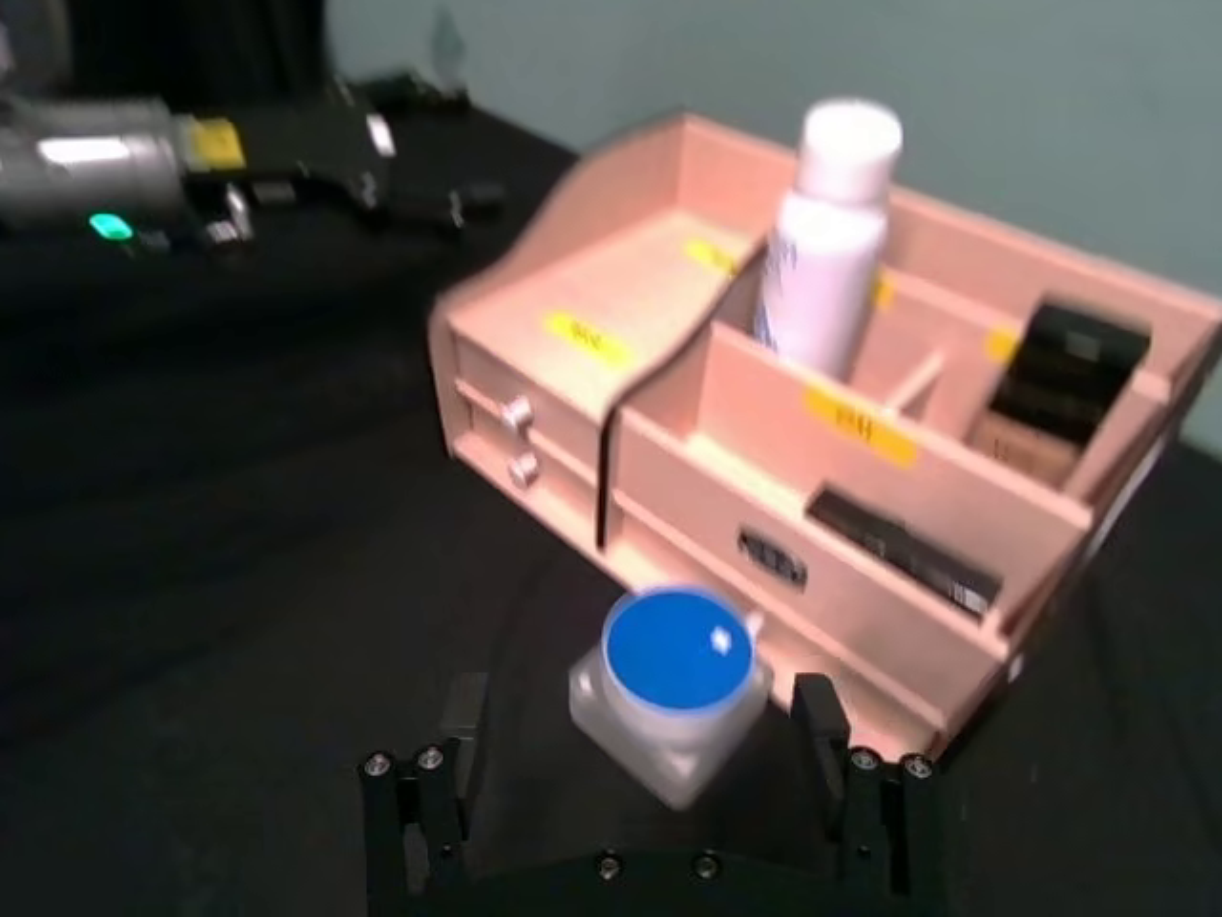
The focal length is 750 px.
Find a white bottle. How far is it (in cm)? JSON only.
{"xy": [823, 241], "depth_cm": 27.8}
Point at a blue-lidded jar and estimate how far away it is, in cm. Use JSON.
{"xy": [671, 688], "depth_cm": 25.4}
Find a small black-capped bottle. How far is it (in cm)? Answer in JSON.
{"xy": [1062, 381], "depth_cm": 26.0}
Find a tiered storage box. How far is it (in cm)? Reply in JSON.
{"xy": [573, 287], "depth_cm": 38.2}
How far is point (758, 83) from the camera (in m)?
0.554
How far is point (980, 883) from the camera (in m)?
0.264
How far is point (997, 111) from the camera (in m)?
0.446
